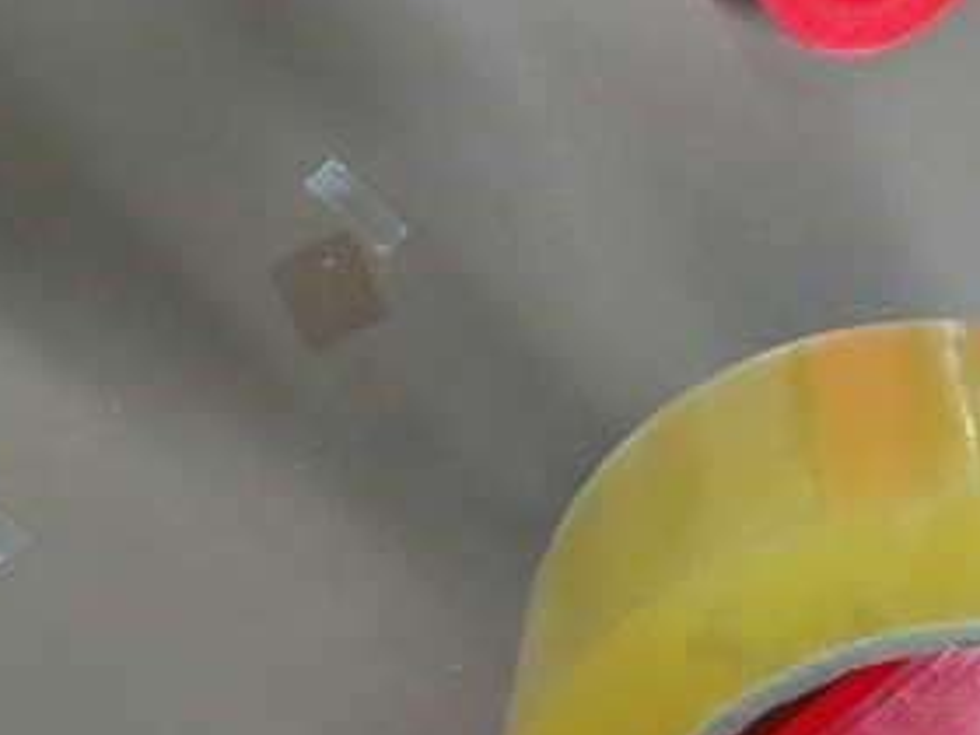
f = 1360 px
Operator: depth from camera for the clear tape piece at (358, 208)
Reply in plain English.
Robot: From the viewpoint of this photo, the clear tape piece at (358, 208) is 36.0 cm away.
